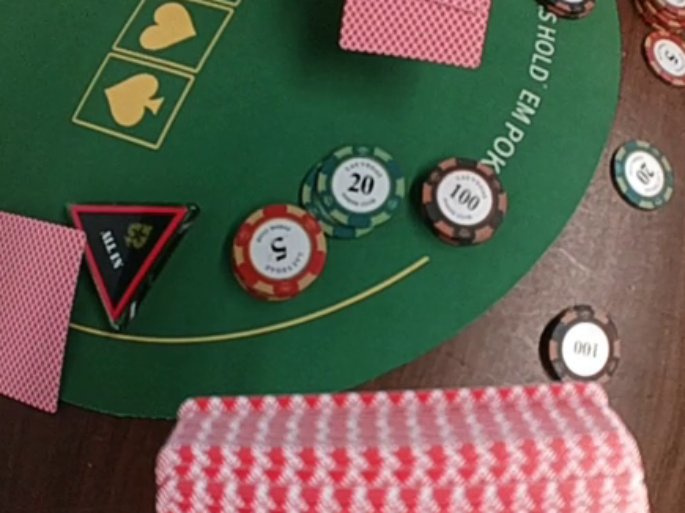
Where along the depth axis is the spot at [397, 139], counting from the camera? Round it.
25 cm
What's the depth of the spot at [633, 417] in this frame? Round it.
23 cm
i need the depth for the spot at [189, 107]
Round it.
25 cm
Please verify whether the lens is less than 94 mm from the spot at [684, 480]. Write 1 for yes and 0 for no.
0
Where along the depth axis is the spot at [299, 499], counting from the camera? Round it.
6 cm
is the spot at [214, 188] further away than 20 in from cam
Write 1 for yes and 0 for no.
0
